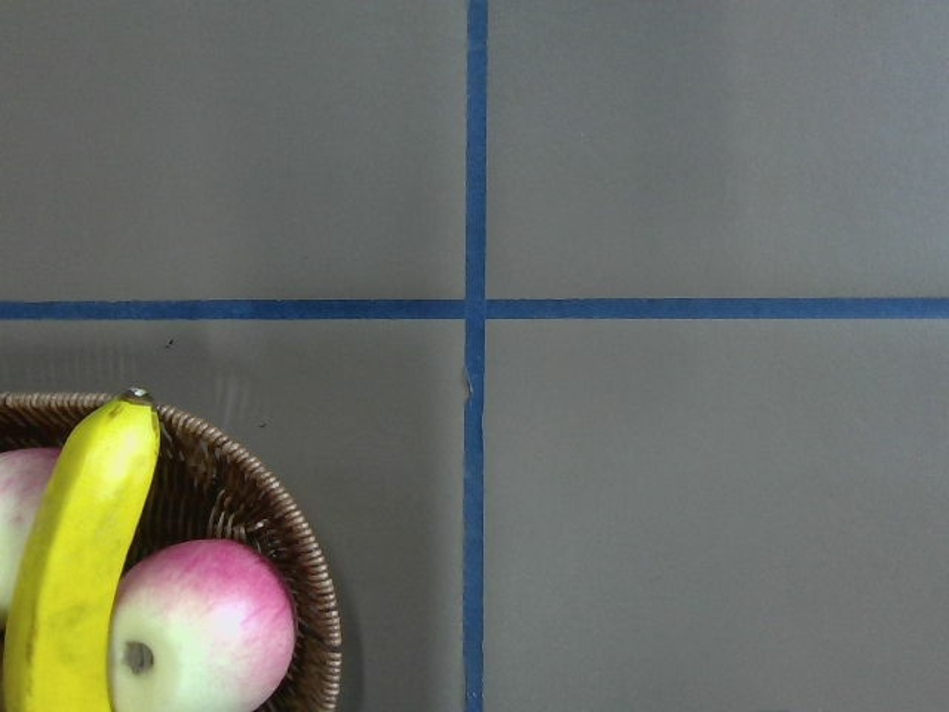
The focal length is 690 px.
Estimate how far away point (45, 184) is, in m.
0.361
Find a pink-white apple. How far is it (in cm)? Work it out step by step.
Position in the image: (208, 623)
Edge pixels: (111, 625), (295, 625)
Span in pixels = 295 - 111 = 184 px
True span ≈ 7.3 cm
Depth = focal length * true span / span in pixels = 690 * 7.3 / 184 = 27.4 cm
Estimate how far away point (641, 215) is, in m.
0.339
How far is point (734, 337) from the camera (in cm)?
33.7
